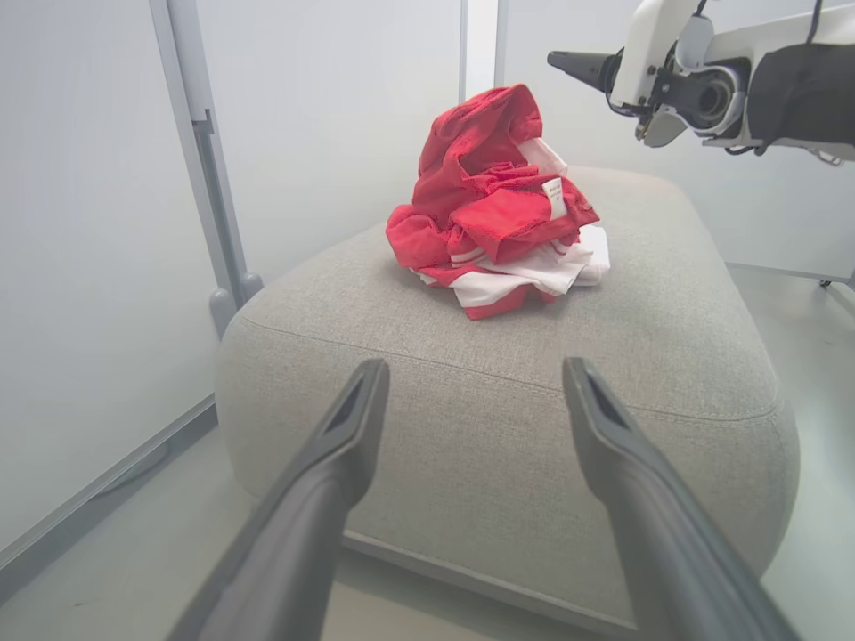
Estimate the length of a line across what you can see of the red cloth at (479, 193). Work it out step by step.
Physical size ≈ 15.4 cm
Endpoints: (390, 243), (531, 165)
Size in the image = √((531 − 390)² + (243 − 165)²) = 161 px
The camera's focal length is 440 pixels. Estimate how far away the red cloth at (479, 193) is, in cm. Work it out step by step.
Distance = focal length × physical size ÷ size in the image = 440 × 15.4 ÷ 161 = 42.1 cm
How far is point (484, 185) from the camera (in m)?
0.385
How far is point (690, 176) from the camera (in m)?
1.345
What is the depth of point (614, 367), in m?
0.353
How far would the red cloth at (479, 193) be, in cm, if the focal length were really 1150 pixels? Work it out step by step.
Distance = focal length × physical size ÷ size in the image = 1150 × 15.4 ÷ 161 = 110.0 cm
